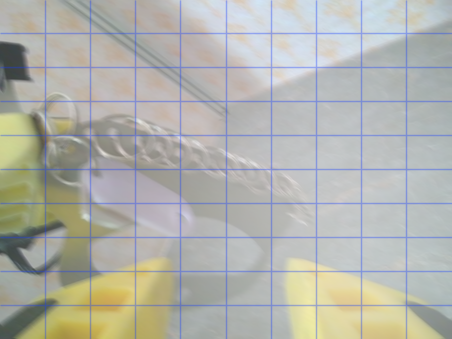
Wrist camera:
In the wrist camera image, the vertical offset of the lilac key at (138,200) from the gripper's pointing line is 16 mm up.
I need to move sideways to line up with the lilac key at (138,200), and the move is 35 mm left.
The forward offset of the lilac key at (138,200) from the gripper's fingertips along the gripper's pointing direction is 20 mm.
